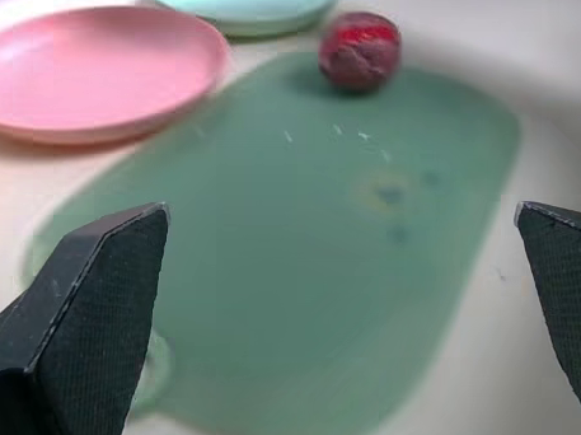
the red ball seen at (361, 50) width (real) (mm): 55
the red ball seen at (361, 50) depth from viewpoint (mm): 339
